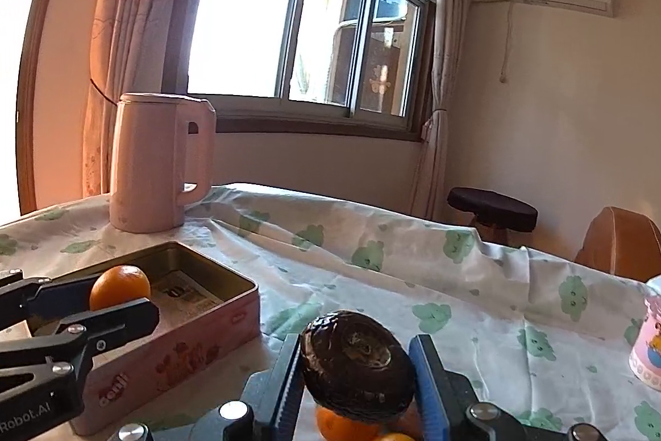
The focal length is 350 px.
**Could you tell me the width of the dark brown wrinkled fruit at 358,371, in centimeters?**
I'd estimate 3.4cm.

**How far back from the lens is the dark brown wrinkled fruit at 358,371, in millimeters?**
The camera is 97mm from the dark brown wrinkled fruit at 358,371.

